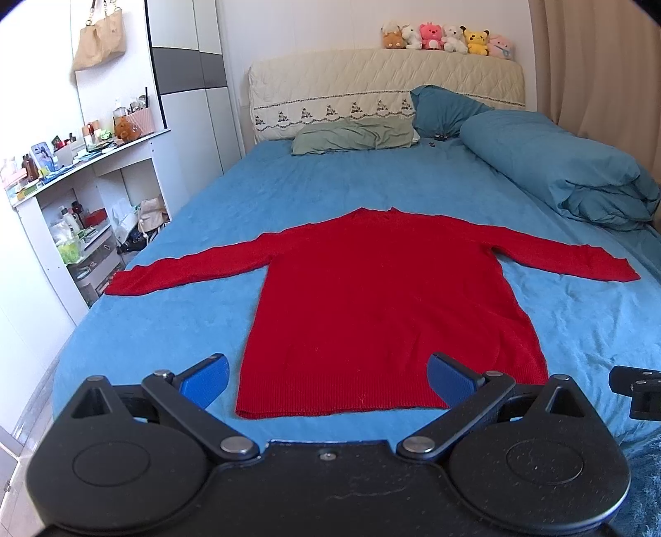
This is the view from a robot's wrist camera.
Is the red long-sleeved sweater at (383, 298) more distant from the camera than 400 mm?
Yes

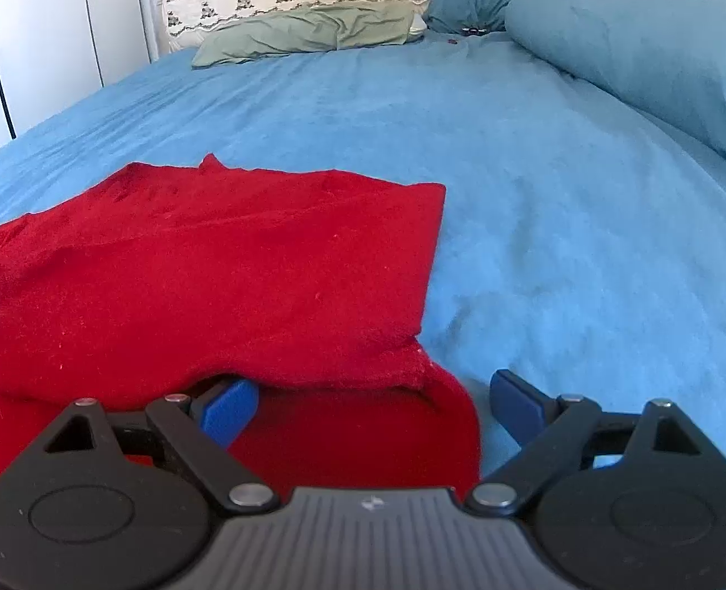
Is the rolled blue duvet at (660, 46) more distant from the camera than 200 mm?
Yes

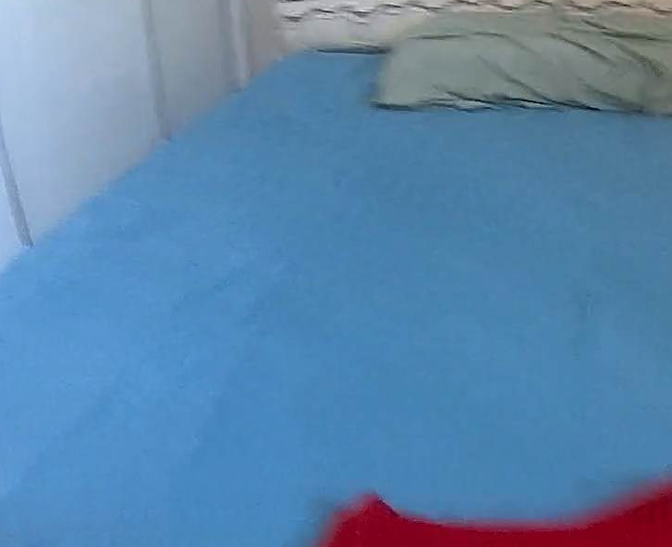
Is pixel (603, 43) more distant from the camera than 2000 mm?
No

